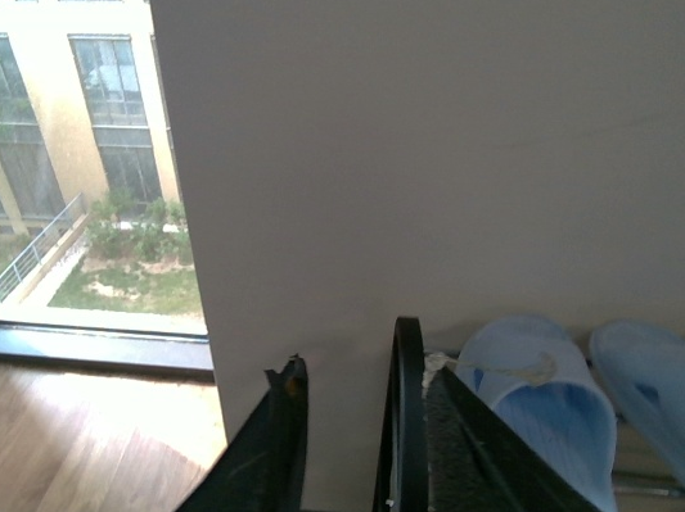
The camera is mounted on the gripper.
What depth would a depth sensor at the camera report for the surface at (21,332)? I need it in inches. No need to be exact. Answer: 43 inches
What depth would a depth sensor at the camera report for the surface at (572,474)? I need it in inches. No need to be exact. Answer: 13 inches
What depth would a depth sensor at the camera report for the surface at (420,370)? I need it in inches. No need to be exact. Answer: 13 inches
